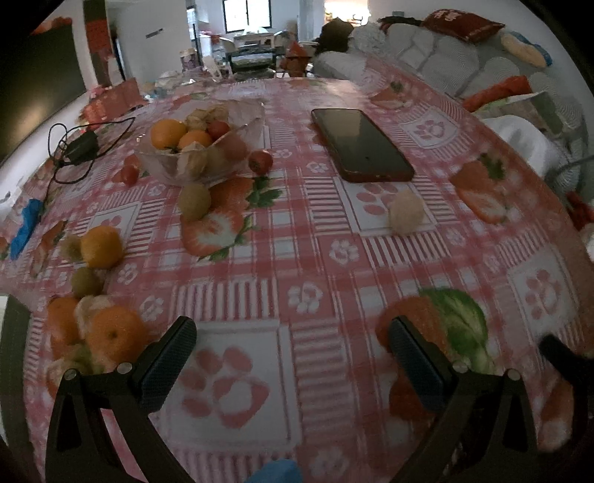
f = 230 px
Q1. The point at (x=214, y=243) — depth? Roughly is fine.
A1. Roughly 148 mm

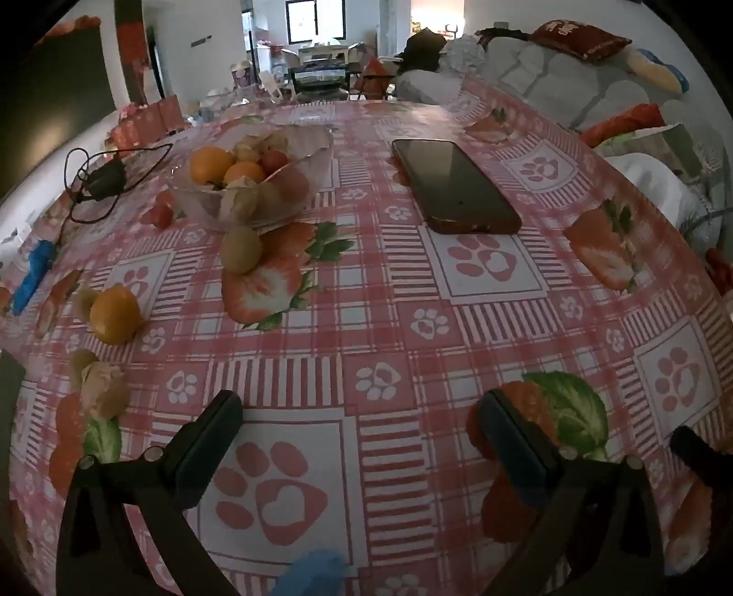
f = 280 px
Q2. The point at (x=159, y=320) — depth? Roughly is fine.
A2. Roughly 138 mm

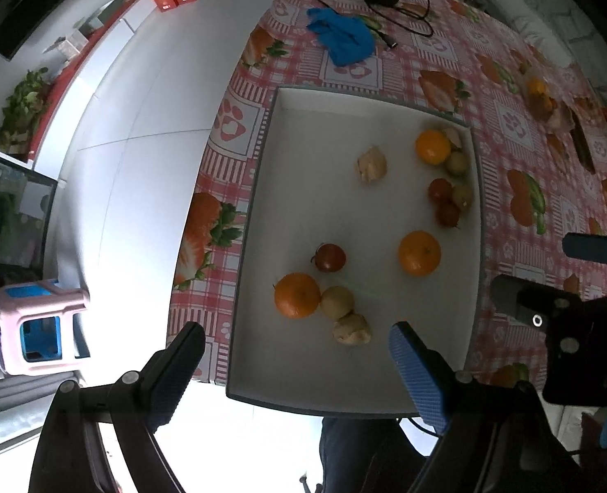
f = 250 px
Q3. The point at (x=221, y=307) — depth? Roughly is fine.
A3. Roughly 215 mm

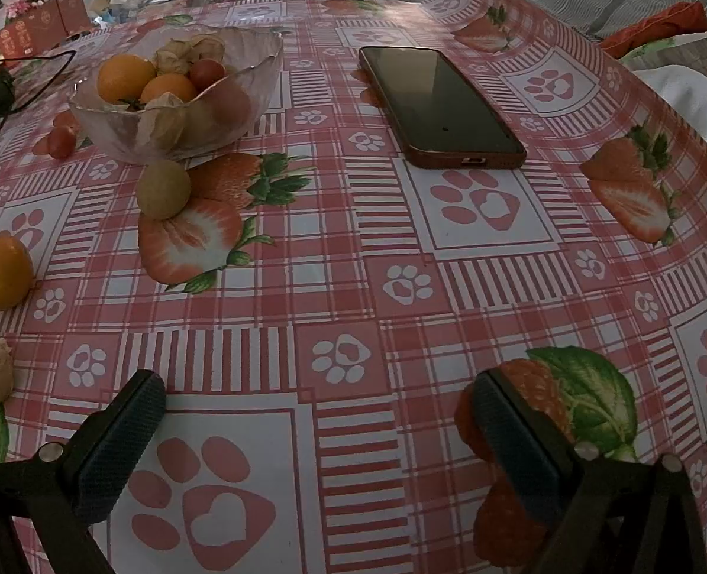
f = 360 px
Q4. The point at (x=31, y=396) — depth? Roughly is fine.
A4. Roughly 95 mm

